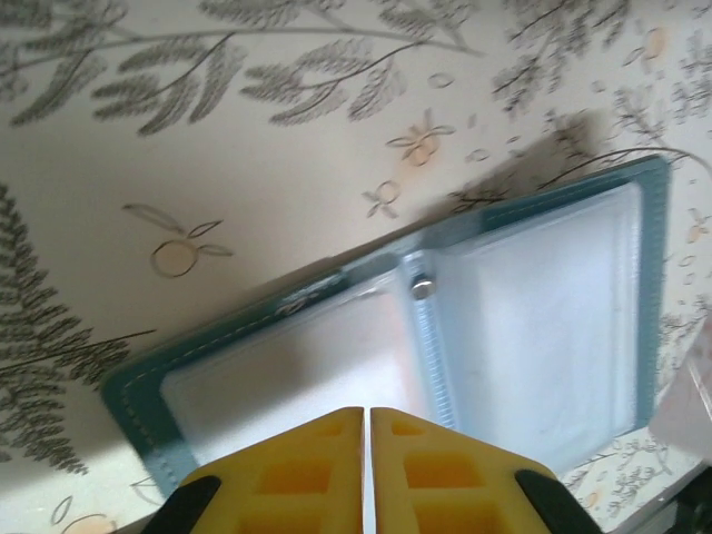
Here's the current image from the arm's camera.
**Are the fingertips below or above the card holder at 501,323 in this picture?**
Below.

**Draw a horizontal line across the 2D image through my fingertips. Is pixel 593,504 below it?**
Yes.

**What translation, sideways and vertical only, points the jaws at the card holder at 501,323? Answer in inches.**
Right by 1.3 in and up by 0.4 in.

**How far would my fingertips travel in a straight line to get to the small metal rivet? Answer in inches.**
Roughly 1.5 in.

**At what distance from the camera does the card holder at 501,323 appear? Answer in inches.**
Roughly 4.3 in.

